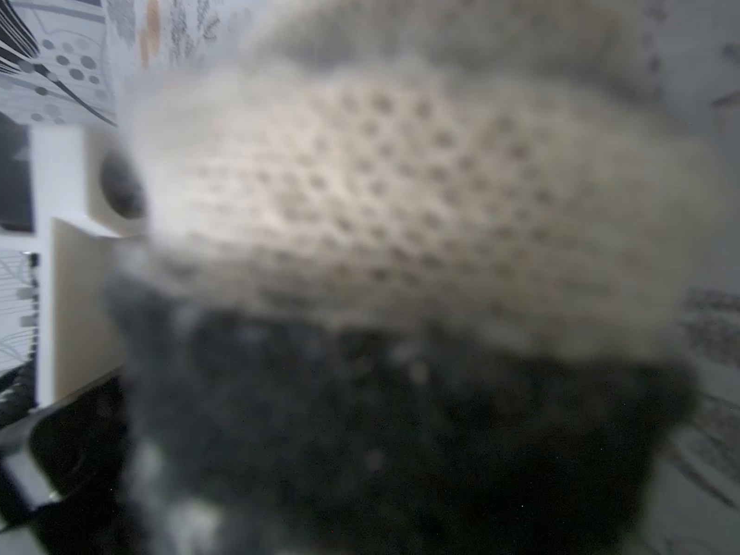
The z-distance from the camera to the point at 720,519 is 0.059 m.
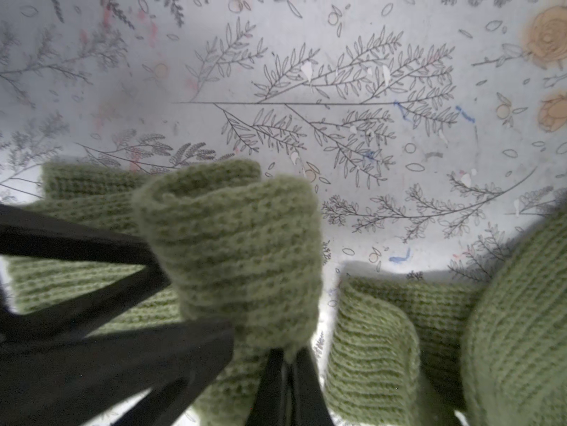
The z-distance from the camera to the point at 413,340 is 0.128 m.
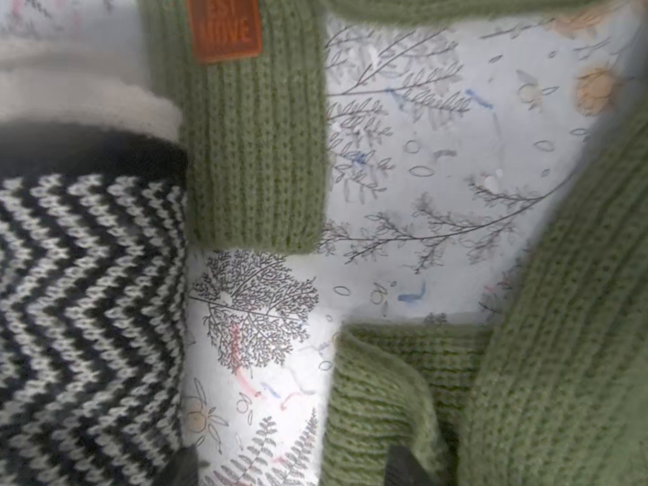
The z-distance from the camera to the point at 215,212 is 0.171 m.
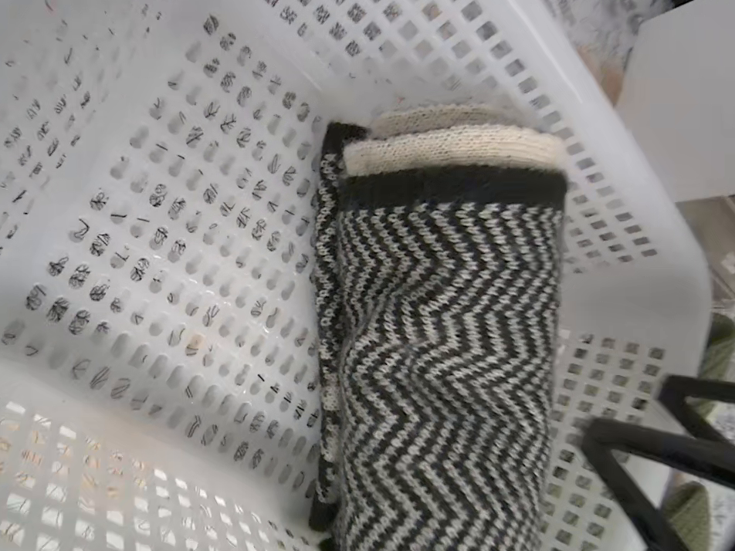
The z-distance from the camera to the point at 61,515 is 0.156 m.
